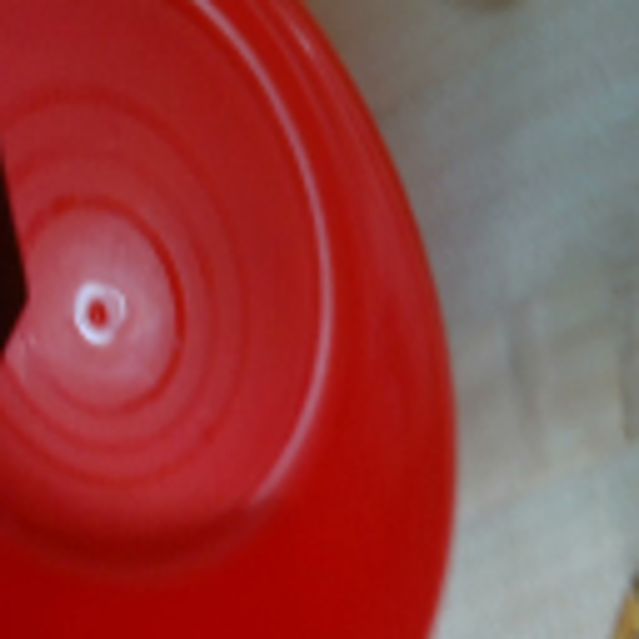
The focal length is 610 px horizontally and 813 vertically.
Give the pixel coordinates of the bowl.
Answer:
(202, 326)

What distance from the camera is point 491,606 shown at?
0.160 meters
